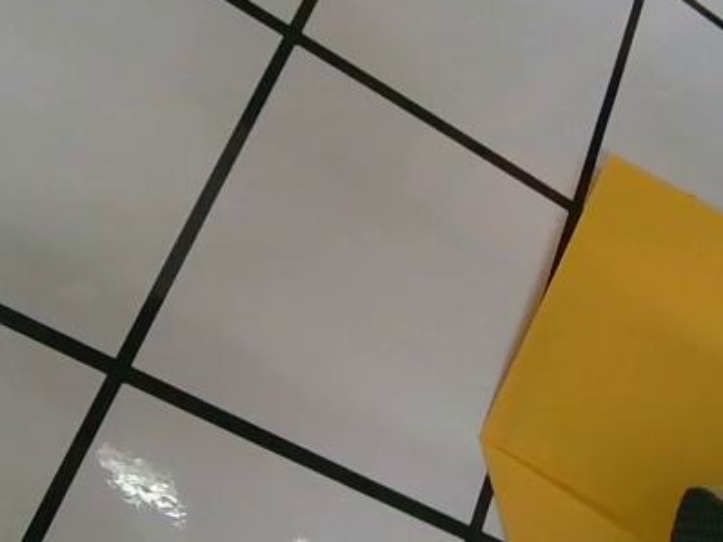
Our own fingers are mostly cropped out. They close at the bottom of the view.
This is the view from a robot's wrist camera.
### What's the horizontal offset of the paper seen at column 683, row 344 from the tool tip in this view?
right by 0.111 m

### Give the along-axis distance from the fingertip plane to the paper seen at column 683, row 344.
0.117 m

